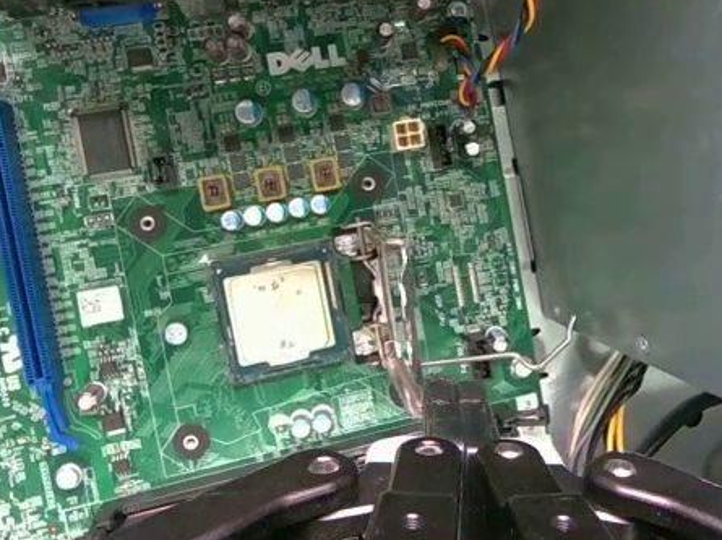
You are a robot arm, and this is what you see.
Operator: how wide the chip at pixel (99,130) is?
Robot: 17 millimetres.
